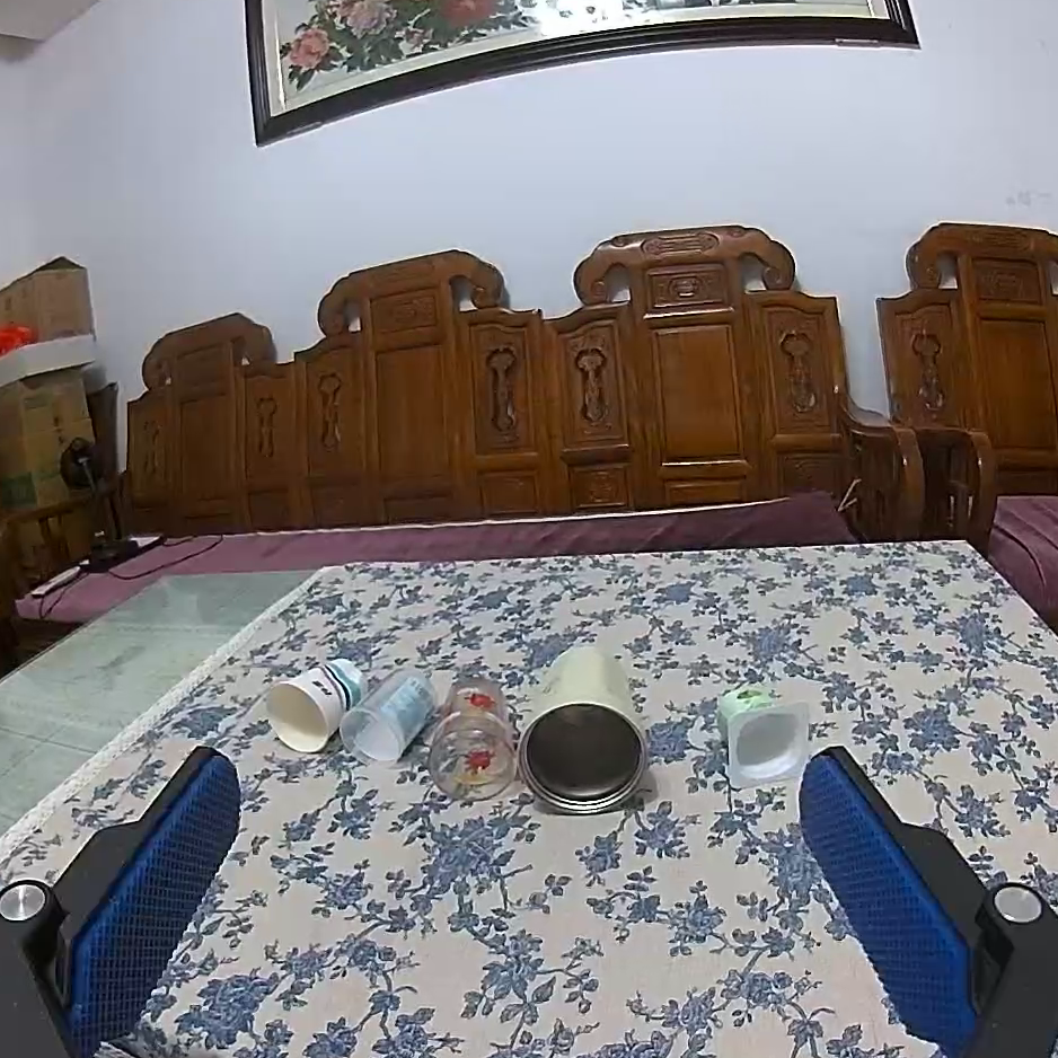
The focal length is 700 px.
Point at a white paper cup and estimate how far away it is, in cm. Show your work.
Pixel: (307, 706)
Edge pixels: (304, 672), (332, 735)
Size in pixels = √((332 − 304)² + (735 − 672)²) = 69 px
Actual size ≈ 6.2 cm
Depth = focal length × actual size ÷ size in pixels = 700 × 6.2 ÷ 69 = 62.9 cm
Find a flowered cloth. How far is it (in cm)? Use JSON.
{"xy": [633, 1022], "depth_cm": 30.5}
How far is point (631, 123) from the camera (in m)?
1.43
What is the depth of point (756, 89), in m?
1.32
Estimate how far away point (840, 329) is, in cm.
142.3
